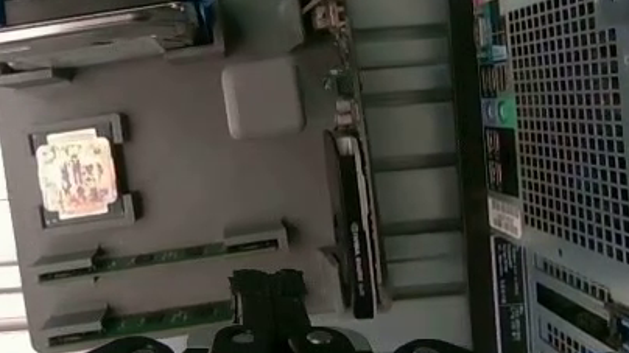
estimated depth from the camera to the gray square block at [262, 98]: 22.9 cm
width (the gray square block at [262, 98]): 2.7 cm
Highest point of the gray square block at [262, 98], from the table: 14.4 cm
